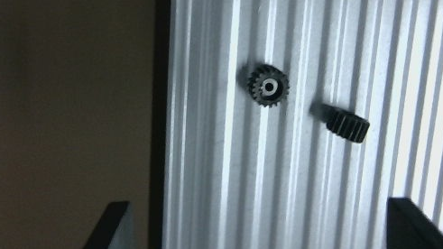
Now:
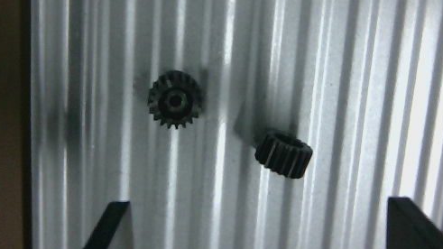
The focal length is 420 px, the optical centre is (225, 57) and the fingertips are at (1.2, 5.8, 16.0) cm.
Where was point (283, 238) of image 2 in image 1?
[343, 191]
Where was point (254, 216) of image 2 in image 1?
[322, 174]
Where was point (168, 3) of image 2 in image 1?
[262, 14]
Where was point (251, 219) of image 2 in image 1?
[319, 176]
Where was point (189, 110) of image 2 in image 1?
[280, 94]
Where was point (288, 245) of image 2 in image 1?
[346, 196]
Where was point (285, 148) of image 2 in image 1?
[353, 120]
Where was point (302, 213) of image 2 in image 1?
[357, 171]
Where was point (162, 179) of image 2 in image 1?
[255, 146]
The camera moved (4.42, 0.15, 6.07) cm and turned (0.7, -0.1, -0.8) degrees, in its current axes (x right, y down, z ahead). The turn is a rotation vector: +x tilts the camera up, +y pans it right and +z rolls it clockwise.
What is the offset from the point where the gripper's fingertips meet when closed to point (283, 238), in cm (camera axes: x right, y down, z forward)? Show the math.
In image 1: (343, 191)
Lens distortion: small
Without the rotation = (343, 191) rotated by (-0.7, 0.1, 0.8) degrees = (342, 198)
Shift in x = 342 − 283 = 59 px
Pixels from centre = 342 − 225 = 117 px
Depth = (focal length × move right − pixels from centre × move ahead) ÷ shift = (420 × 4.42 − 117 × 6.07) ÷ 59 = (1856.4 − 710.19) ÷ 59 = 1146.21 ÷ 59 = 19.4 cm
Right of the camera = (x − centre x) × depth ÷ focal length = (283 − 225) × 19.4 ÷ 420 = 2.7 cm
Down from the camera = (y − centre y) × depth ÷ focal length = (238 − 57) × 19.4 ÷ 420 = 8.4 cm
Offset = (right, down, depth) − fingertips = (2.7, 8.4, 19.4) − (1.2, 5.8, 16.0) = (1.5, 2.6, 3.4) cm
Between the fingers? no
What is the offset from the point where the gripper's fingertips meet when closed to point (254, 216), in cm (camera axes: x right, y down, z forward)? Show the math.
In image 1: (322, 174)
Lens distortion: small
Without the rotation = (322, 174) rotated by (-0.7, 0.1, 0.8) degrees = (321, 181)
Shift in x = 321 − 254 = 67 px
Pixels from centre = 321 − 225 = 96 px
Depth = (focal length × move right − pixels from centre × move ahead) ÷ shift = (420 × 4.42 − 96 × 6.07) ÷ 67 = (1856.4 − 582.72) ÷ 67 = 1273.68 ÷ 67 = 19.0 cm
Right of the camera = (x − centre x) × depth ÷ focal length = (254 − 225) × 19.0 ÷ 420 = 1.3 cm
Down from the camera = (y − centre y) × depth ÷ focal length = (216 − 57) × 19.0 ÷ 420 = 7.2 cm
Offset = (right, down, depth) − fingertips = (1.3, 7.2, 19.0) − (1.2, 5.8, 16.0) = (0.1, 1.4, 3.0) cm
Between the fingers? no
